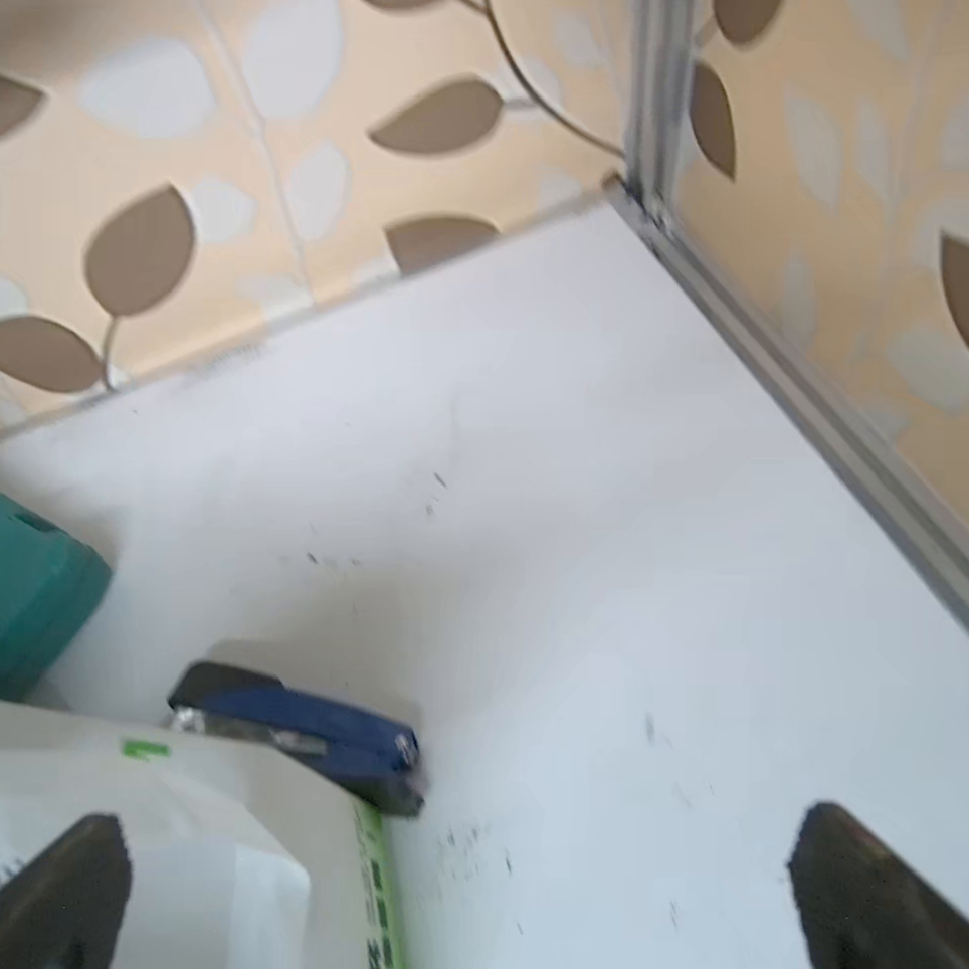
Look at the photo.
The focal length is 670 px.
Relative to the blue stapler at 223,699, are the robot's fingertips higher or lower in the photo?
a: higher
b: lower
b
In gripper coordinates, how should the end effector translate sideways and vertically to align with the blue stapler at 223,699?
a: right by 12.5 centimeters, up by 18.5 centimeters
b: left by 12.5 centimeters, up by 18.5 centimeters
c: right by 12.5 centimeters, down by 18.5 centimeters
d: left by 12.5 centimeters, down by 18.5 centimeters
d
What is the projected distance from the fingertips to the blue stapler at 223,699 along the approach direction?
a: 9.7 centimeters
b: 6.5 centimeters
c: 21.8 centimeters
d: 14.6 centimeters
c
